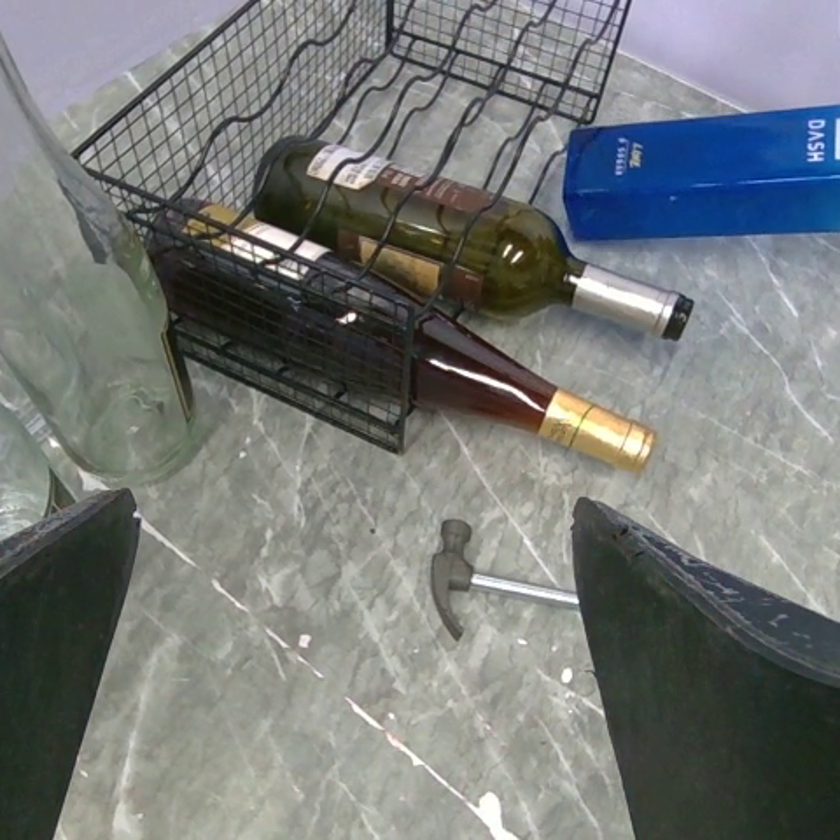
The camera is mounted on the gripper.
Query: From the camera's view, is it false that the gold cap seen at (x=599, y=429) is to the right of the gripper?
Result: No.
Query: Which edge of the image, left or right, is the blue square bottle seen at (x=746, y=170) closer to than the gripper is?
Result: Right.
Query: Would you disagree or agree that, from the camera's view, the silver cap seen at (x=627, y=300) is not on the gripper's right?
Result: Disagree.
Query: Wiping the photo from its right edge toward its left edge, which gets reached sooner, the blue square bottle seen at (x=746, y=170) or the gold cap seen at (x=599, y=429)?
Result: The blue square bottle.
